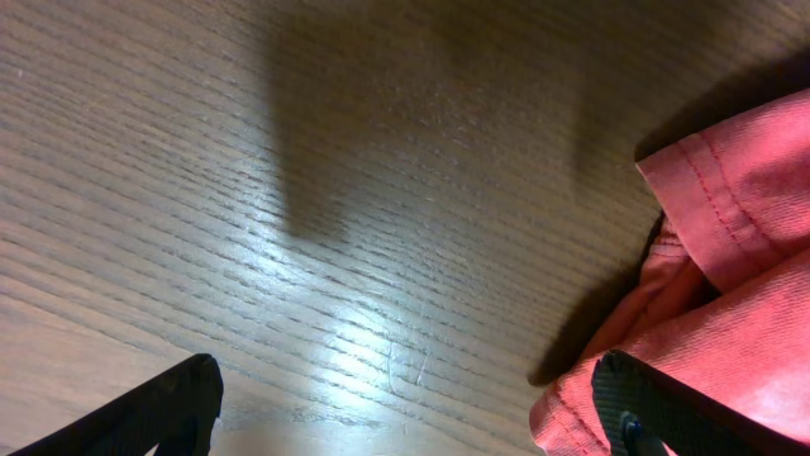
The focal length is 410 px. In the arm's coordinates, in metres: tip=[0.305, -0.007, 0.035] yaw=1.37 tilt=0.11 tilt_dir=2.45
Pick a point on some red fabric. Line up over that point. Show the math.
Red fabric: at (727, 177)
Spot straight below the gripper: (399, 278)
Offset right in the image ≈ 0.094 m
Offset up in the image ≈ 0.039 m
Image right, in the arm's axes = (cos(yaw), sin(yaw)) = (cos(1.37), sin(1.37)) = (0.199, 0.980)
Image up, in the arm's axes = (-sin(yaw), cos(yaw)) = (-0.980, 0.199)
Move = offset right * image right + offset up * image up = 0.094 * (0.199, 0.980) + 0.039 * (-0.980, 0.199) = (-0.020, 0.100) m
New position = tip + move = (0.305, -0.007) + (-0.020, 0.100) = (0.285, 0.093) m
Distance to move = sqrt((-0.020)^2 + 0.100^2) = 0.102 m
Lined up to begin with (within 0.02 m)? 0.102 >= 0.02, so no
